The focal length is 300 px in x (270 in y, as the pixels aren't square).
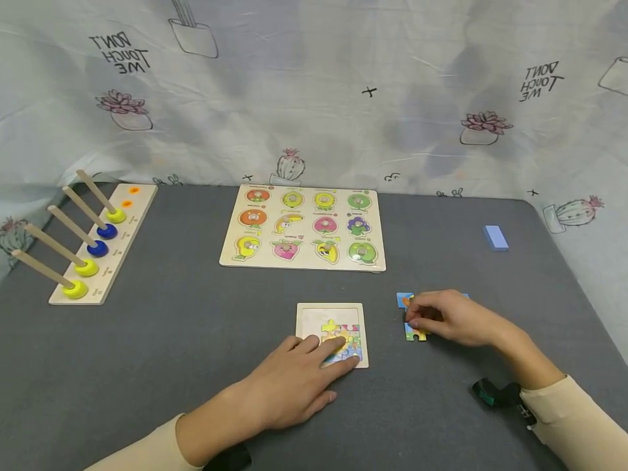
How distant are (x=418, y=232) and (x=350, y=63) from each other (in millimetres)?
356

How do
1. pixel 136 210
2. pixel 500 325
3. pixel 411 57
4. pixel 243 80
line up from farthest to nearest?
pixel 136 210 > pixel 243 80 > pixel 411 57 > pixel 500 325

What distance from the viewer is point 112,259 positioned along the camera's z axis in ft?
1.79

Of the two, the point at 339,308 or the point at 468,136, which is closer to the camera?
the point at 339,308

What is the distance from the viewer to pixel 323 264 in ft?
1.82

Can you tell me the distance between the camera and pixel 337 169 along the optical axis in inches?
25.23

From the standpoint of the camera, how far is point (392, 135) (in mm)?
559

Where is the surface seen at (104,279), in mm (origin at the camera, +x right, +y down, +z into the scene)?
(-345, 80, 523)

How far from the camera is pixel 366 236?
597mm

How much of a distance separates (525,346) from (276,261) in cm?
39.3

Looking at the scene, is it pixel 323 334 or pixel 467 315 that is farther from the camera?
pixel 323 334

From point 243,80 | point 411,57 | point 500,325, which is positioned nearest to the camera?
point 500,325

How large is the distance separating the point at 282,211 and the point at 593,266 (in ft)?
1.97

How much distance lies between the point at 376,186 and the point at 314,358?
42.8 cm

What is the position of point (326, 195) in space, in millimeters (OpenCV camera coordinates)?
(27, -96, 667)

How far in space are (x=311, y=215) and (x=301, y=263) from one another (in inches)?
5.05

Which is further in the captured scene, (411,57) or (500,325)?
(411,57)

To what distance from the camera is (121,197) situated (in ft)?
2.09

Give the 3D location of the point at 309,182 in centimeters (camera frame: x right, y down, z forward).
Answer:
(-0.8, -13.0, 67.4)

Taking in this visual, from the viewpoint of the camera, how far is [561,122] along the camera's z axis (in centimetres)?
49.8

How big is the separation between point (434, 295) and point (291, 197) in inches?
14.45

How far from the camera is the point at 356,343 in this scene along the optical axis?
0.47m

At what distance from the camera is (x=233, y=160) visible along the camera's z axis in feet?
2.09
